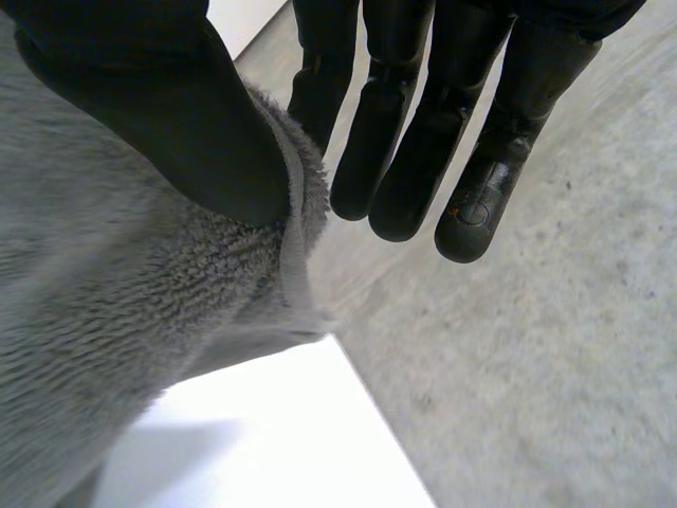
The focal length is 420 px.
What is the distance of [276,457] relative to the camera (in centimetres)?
44.5

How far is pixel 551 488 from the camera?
546 millimetres

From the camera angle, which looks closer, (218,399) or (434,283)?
(218,399)

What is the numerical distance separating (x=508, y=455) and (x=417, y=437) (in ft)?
0.425

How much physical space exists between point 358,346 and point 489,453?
0.811 ft

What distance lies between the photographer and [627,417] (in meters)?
0.517

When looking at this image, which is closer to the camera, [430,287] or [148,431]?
[148,431]

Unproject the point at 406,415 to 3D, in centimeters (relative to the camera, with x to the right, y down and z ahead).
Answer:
(11.2, 25.6, 64.6)

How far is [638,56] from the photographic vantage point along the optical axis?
56.0 centimetres

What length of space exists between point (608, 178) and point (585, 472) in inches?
15.25

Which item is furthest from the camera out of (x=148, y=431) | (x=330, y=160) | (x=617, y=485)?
(x=330, y=160)

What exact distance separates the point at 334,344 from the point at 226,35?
657mm

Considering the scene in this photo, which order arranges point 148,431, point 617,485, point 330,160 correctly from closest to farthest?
point 148,431
point 617,485
point 330,160

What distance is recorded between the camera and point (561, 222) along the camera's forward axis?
580 millimetres

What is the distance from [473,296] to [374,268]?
16.6cm

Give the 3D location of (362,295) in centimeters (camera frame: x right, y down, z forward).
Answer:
(4.7, 7.7, 70.7)

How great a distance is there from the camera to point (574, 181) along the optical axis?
1.895ft

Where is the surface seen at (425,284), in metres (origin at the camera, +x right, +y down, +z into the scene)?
(0.144, 0.053, 0.659)

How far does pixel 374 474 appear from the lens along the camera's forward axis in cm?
54.9

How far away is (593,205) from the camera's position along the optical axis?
0.563 metres

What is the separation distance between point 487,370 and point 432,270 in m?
0.168

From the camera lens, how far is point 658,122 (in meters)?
0.540
